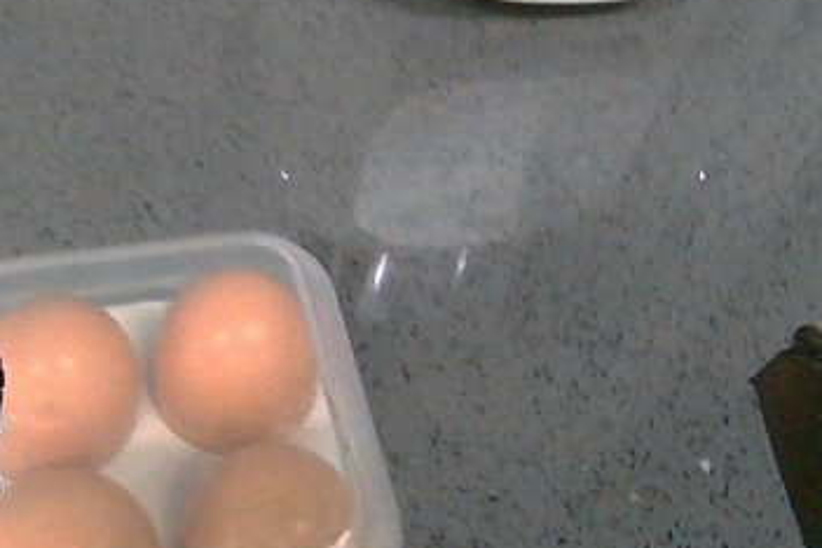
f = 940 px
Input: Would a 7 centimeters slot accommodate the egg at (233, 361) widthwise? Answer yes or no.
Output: Yes
